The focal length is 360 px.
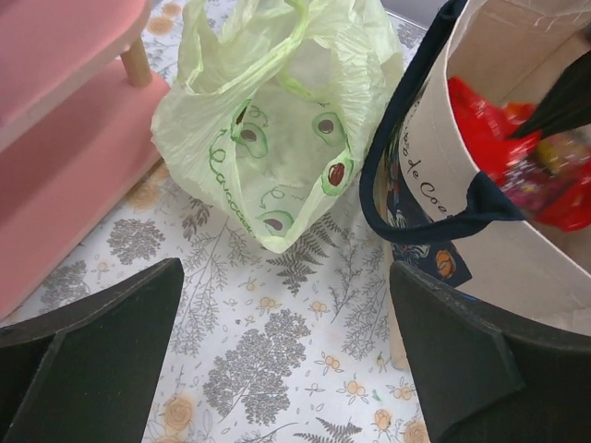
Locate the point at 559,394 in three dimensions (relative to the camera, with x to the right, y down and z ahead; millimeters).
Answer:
(43, 27, 57)

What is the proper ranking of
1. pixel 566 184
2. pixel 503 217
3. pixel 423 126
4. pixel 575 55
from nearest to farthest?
pixel 503 217 → pixel 423 126 → pixel 566 184 → pixel 575 55

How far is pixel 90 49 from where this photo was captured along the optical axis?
0.279 m

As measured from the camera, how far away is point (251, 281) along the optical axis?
16.56 inches

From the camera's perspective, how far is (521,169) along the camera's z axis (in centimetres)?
29.1

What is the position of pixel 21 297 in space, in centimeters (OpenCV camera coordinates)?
(-27.1, 7.4, 36.4)

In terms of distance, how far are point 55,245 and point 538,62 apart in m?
0.538

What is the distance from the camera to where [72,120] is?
1.442 feet

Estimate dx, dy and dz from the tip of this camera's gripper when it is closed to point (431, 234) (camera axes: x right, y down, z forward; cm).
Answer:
(9.9, -1.1, 9.6)

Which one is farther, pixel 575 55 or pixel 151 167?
pixel 151 167

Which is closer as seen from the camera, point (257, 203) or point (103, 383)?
point (103, 383)

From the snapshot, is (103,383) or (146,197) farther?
(146,197)

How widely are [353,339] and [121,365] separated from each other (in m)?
0.347

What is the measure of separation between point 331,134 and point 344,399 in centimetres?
34.1

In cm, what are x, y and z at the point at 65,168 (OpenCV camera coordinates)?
(-25.8, -6.5, 41.6)

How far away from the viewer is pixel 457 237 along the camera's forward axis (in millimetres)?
231

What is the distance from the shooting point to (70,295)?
39.0cm

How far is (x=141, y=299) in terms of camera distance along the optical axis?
110mm

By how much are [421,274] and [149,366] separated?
0.096 meters

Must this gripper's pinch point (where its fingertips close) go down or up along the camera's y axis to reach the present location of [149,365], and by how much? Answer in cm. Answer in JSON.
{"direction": "down", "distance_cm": 2.7}

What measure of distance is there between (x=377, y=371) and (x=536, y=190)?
242mm

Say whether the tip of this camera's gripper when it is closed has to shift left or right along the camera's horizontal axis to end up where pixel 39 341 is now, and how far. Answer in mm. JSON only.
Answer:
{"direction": "left", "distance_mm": 45}

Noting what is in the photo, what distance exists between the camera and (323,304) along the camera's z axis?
422 mm

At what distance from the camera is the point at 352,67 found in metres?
0.314

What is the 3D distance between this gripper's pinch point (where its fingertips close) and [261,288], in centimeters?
27.8

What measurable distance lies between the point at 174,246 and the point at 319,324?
7.47 inches

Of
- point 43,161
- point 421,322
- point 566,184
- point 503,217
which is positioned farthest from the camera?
point 43,161
